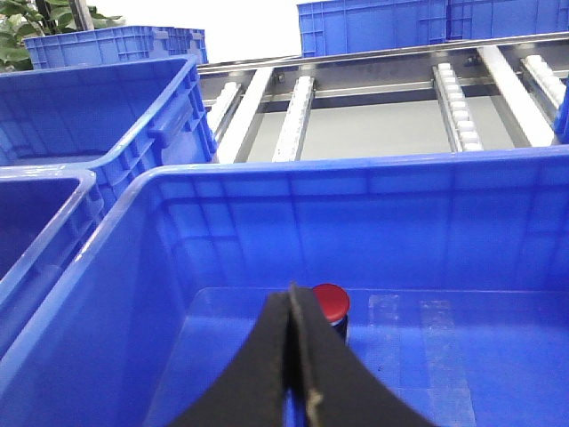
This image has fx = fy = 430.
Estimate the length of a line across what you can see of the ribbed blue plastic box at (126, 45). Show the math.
True span ≈ 66.0 cm
Edges: (28, 49), (204, 43)
Apparent span = √((204 − 28)² + (49 − 43)²) = 176 px
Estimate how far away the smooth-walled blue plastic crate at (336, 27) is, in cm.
115.5
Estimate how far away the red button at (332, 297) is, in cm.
36.2
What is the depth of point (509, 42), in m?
0.885
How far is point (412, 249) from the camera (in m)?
0.413
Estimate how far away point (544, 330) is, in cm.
39.0
